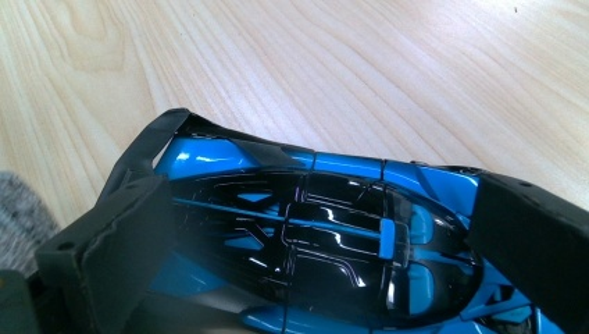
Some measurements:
which of pixel (234, 32) and pixel (489, 283) does the camera see from farther away
Return JSON.
Answer: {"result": "pixel (234, 32)"}
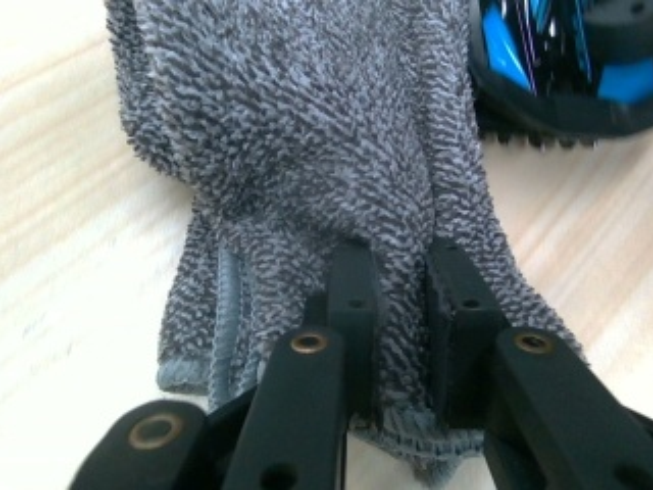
which of pixel (405, 233) and pixel (541, 411) does the camera see from farther away
Return JSON.
Answer: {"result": "pixel (405, 233)"}
